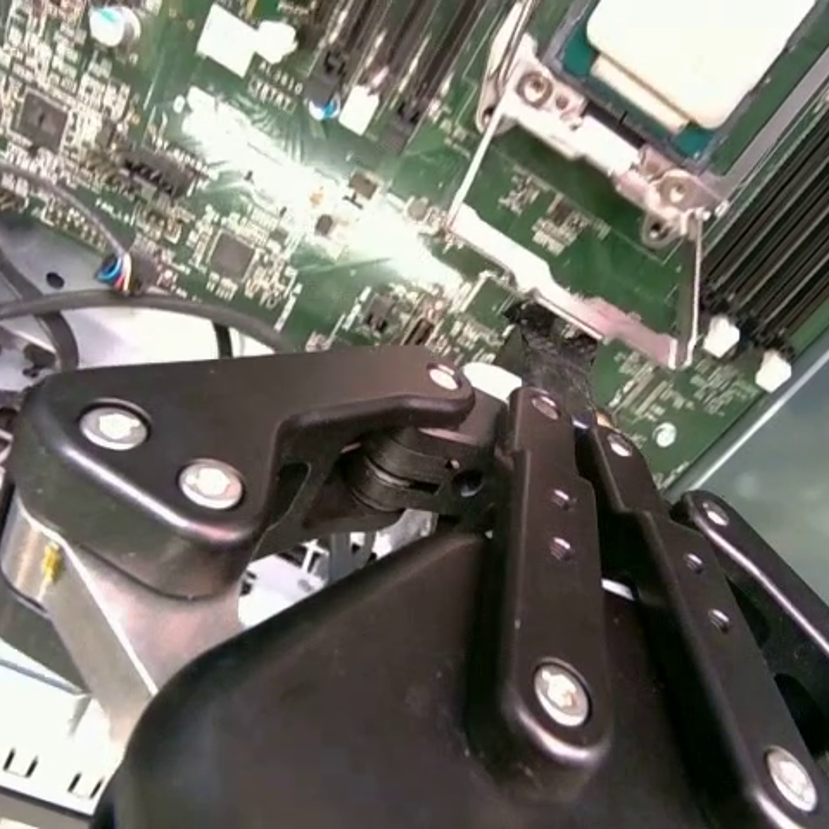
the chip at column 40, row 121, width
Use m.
~0.012 m
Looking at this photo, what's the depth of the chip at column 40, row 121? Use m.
~0.184 m
